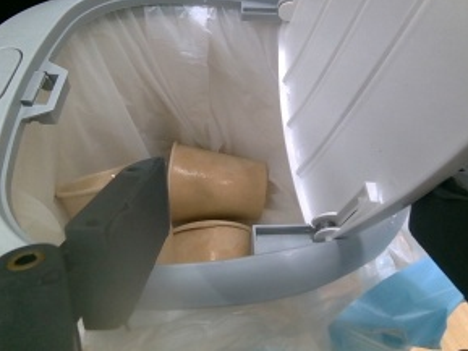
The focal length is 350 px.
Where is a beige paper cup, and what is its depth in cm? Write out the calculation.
Location: (217, 180)
Endpoints: (217, 152), (217, 219)
Apparent span = 219 - 152 = 67 px
Real span ≈ 5.4 cm
Distance from the camera = focal length * real span / apparent span = 350 * 5.4 / 67 = 28.2 cm
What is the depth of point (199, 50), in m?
0.233
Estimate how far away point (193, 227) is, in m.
0.267
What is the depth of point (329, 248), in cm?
11.4
